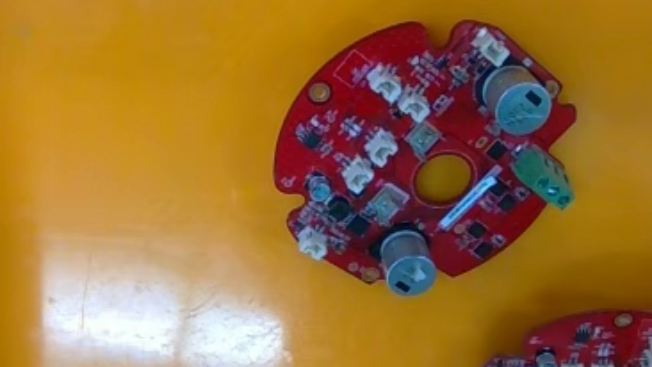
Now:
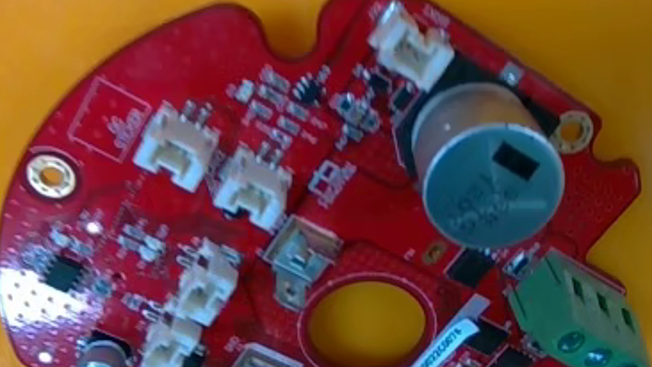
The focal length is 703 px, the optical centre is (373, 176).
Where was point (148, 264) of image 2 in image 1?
[351, 138]
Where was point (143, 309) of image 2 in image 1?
[342, 161]
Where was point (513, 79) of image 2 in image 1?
[528, 64]
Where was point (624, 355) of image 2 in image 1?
[564, 191]
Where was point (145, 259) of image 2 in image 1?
[350, 135]
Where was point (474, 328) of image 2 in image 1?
[493, 182]
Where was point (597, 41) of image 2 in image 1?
[563, 50]
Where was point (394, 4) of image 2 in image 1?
[484, 28]
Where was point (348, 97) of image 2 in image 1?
[457, 66]
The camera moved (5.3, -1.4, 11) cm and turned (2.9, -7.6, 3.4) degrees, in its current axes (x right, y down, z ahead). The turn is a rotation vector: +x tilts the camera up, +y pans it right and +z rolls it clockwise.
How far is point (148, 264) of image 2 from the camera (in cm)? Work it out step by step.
Same point in image 1: (351, 138)
Lens distortion: small
With the camera's turn undone = (351, 138) rotated by (-2.9, 7.6, -3.4) degrees = (443, 172)
Parallax in x = 443 - 148 = 295 px
Pixels from centre = 443 - 373 = 70 px
Depth = (focal length * move right - pixels from centre * move ahead) / parallax = (703 * 5.3 - 70 * 11) / 295 = (3725.9 - 770) / 295 = 2955.9 / 295 = 10.0 cm
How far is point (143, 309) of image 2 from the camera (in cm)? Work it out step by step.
Same point in image 1: (342, 161)
Lens distortion: small
With the camera's turn undone = (342, 161) rotated by (-2.9, 7.6, -3.4) degrees = (436, 196)
Parallax in x = 436 - 143 = 293 px
Pixels from centre = 436 - 373 = 63 px
Depth = (focal length * move right - pixels from centre * move ahead) / parallax = (703 * 5.3 - 63 * 11) / 293 = (3725.9 - 693) / 293 = 3032.9 / 293 = 10.4 cm
